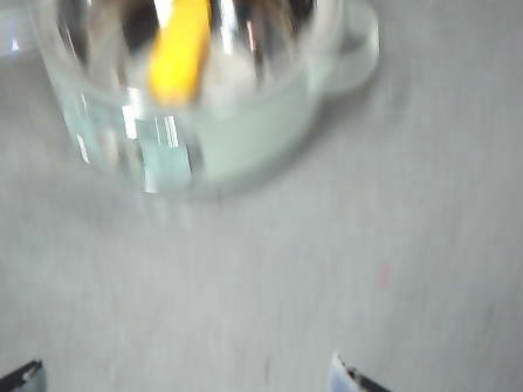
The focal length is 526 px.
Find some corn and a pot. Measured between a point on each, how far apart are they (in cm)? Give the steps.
Corn: pixel (180, 41), depth ~ 45.5 cm
Pot: pixel (259, 122), depth ~ 38.9 cm
Gap in the image plane ~ 10.6 cm
Depth gap = 45.5 - 38.9 = 6.6 cm
Total distance = sqrt(gap in the image plane**2 + depth gap**2) = sqrt(10.6**2 + 6.6**2) = 12.5 cm
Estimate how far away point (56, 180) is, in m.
0.497
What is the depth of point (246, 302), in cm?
44.7
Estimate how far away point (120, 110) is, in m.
0.375
